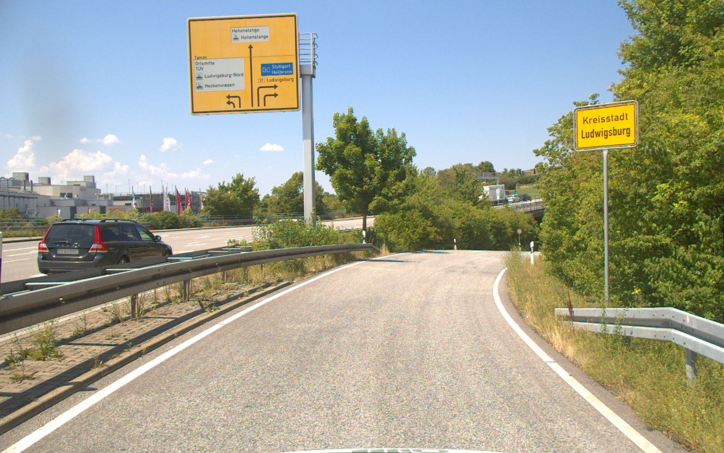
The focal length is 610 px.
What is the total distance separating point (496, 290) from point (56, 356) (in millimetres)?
10818

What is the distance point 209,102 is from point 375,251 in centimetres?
1059

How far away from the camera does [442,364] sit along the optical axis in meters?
6.82

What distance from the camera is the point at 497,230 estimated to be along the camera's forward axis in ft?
210

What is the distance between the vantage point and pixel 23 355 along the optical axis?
245 inches

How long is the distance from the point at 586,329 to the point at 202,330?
5229 mm

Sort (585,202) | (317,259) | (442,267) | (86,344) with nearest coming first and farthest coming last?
1. (86,344)
2. (585,202)
3. (317,259)
4. (442,267)

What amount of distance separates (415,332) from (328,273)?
948 cm

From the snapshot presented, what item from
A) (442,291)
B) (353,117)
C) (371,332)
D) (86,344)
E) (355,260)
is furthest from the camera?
(353,117)

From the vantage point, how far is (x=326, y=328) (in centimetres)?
893

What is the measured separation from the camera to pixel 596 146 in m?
9.53

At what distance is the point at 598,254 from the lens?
10629 mm

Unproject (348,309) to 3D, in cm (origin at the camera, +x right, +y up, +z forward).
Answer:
(-34, -150, 1107)

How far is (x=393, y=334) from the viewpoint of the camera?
863cm

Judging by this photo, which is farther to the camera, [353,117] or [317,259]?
[353,117]

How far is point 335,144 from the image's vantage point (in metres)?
33.5

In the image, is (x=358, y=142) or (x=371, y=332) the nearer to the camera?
(x=371, y=332)

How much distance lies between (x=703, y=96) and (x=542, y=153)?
883 cm

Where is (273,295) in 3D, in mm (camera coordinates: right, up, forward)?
(-1938, -1430, 12533)

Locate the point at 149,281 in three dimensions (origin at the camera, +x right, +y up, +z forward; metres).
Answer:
(-3.01, -0.77, 8.41)

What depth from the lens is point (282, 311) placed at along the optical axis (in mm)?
10488

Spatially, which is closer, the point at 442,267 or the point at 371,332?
the point at 371,332

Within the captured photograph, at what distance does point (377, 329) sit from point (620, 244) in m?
4.01
